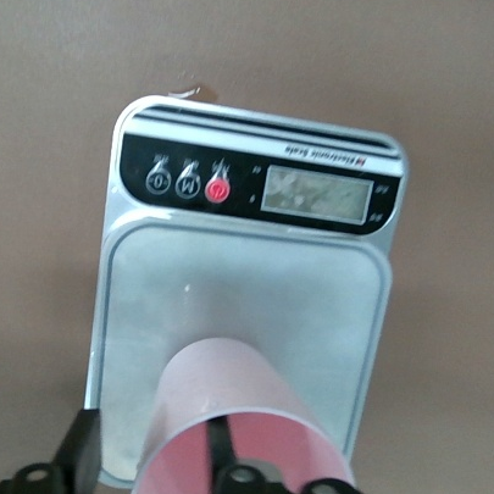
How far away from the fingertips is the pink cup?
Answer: 3.3 cm
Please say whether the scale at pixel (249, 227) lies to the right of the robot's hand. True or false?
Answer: true
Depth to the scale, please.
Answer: 22.8 cm
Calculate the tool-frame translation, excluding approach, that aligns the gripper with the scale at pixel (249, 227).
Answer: right 4.3 cm; up 7.2 cm
